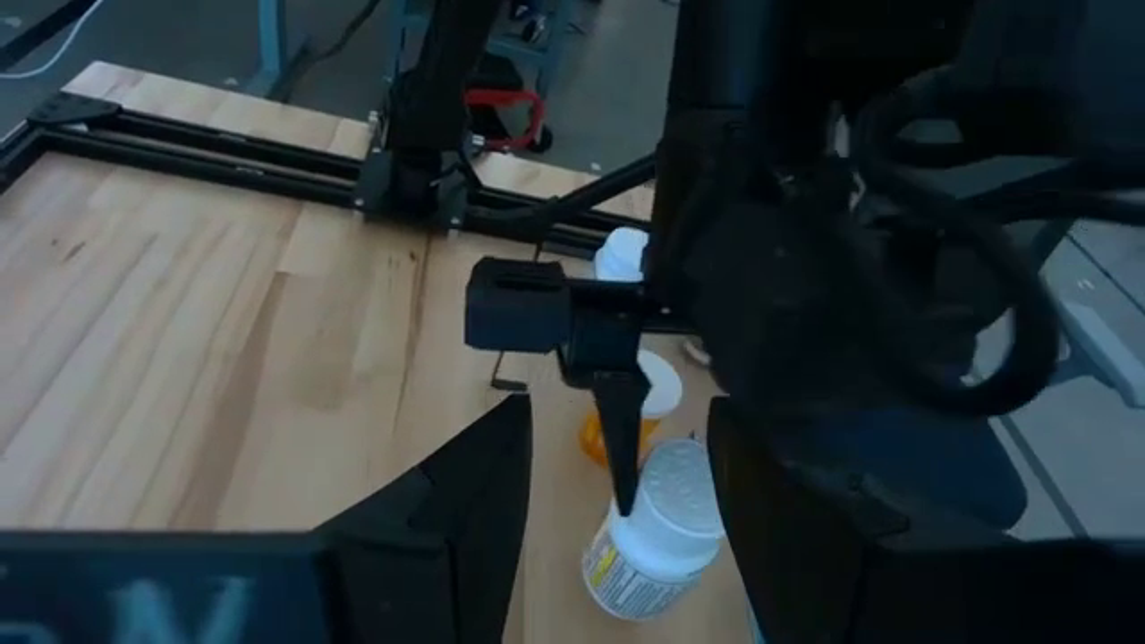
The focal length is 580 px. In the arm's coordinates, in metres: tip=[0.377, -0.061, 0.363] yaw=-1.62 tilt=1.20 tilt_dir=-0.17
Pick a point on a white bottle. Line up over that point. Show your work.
White bottle: at (653, 548)
Going straight down, the gripper lands: below the image
Offset right in the image ≈ 0.058 m
Offset up in the image ≈ 0.043 m
Image right, in the arm's axes = (cos(yaw), sin(yaw)) = (cos(-1.62), sin(-1.62)) = (-0.049, -0.999)
Image up, in the arm's axes = (-sin(yaw), cos(yaw)) = (0.999, -0.049)
Move = offset right × image right + offset up × image up = 0.058 × (-0.049, -0.999) + 0.043 × (0.999, -0.049) = (0.040, -0.060) m
Goal = tip + move = (0.377, -0.061) + (0.040, -0.060) = (0.417, -0.121) m
Distance to move = √(0.040² + (-0.060)²) = 0.072 m
Lined up before moving (within 0.02 m)? 0.072 ≥ 0.02, so no
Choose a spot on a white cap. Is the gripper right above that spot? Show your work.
White cap: at (666, 392)
Going straight down, the gripper lands: below the image
Offset right in the image ≈ 0.083 m
Offset up in the image ≈ 0.146 m
Image right, in the arm's axes = (cos(yaw), sin(yaw)) = (cos(-1.62), sin(-1.62)) = (-0.049, -0.999)
Image up, in the arm's axes = (-sin(yaw), cos(yaw)) = (0.999, -0.049)
Move = offset right × image right + offset up × image up = 0.083 × (-0.049, -0.999) + 0.146 × (0.999, -0.049) = (0.142, -0.090) m
Goal = tip + move = (0.377, -0.061) + (0.142, -0.090) = (0.519, -0.151) m
Distance to move = √(0.142² + (-0.090)²) = 0.168 m
Lined up (within 0.02 m)? 0.168 ≥ 0.02, so no
